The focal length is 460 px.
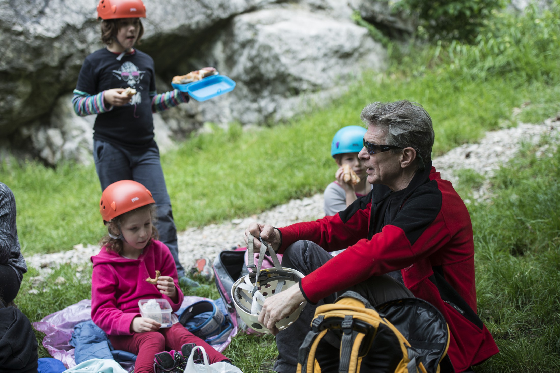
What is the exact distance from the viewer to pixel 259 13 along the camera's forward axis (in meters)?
9.52

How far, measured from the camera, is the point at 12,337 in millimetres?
2516

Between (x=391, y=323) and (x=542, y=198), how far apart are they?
2.99 m

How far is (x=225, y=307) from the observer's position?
3.53 metres

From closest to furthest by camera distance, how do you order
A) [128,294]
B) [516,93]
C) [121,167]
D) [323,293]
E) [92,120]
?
1. [323,293]
2. [128,294]
3. [121,167]
4. [516,93]
5. [92,120]

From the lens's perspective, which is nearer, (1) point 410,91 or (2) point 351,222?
(2) point 351,222

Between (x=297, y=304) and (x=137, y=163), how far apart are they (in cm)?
259

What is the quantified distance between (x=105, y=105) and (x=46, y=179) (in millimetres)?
4970

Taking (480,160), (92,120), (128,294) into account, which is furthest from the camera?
(92,120)

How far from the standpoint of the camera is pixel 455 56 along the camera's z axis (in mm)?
8617

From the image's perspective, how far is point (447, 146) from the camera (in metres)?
6.53

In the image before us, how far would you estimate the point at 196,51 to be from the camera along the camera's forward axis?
9961 millimetres

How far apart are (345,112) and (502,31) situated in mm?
3448

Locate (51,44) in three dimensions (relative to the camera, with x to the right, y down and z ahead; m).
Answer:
(-3.97, -2.46, 7.96)

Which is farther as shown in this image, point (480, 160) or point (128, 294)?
point (480, 160)

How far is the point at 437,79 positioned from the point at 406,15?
9.00ft

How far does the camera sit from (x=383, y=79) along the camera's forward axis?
8.83 meters

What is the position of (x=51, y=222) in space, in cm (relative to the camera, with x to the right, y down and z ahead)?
(-315, 50, 633)

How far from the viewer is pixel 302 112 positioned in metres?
9.05

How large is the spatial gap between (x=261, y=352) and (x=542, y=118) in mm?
5339

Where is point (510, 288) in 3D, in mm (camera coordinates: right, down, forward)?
(1677, 744, 3340)

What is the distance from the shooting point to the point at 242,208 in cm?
605

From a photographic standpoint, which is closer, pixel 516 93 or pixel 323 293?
pixel 323 293
